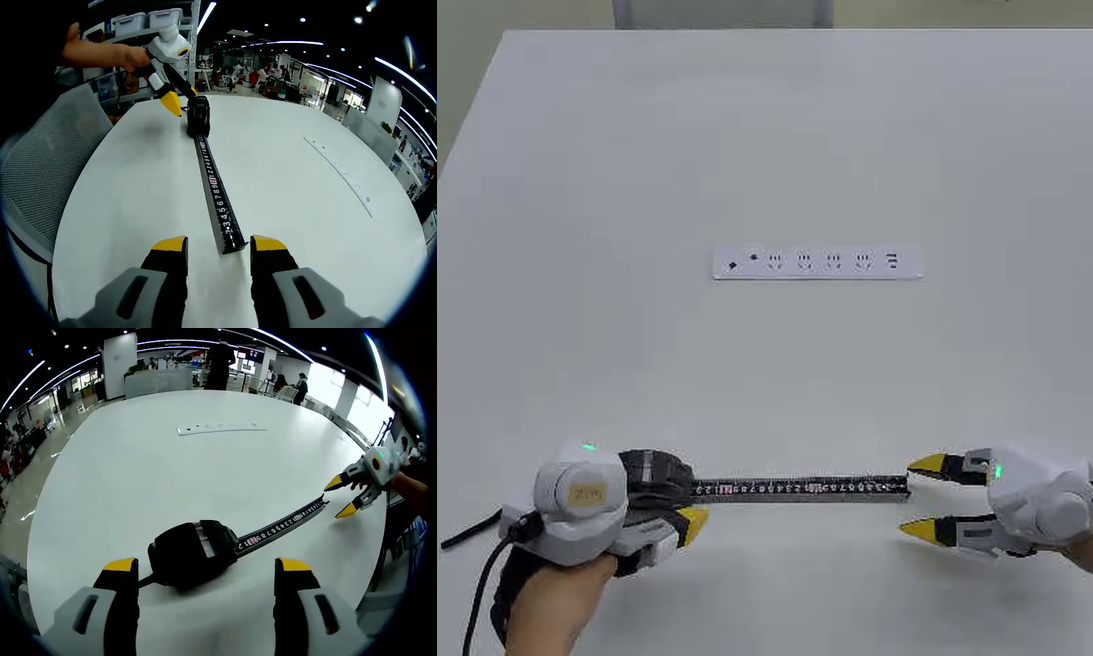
Q1. The spot at column 315, row 75 is how far from the camera (inches)? A rough figure will do.
A1. 157 inches

Q2. The case at column 199, row 115 is how far from the camera (inches)? A rough figure will do.
A2. 11 inches

Q3. The spot at column 162, row 171 is how far from the camera (inches)? A rough figure will do.
A3. 9 inches

Q4. The spot at column 117, row 124 is how far from the camera (inches)? A rough figure will do.
A4. 14 inches

Q5. The spot at column 224, row 200 is how far from the camera (inches)? A rough figure will do.
A5. 7 inches

Q6. The spot at column 299, row 75 is how far from the camera (inches)? A rough figure will do.
A6. 171 inches

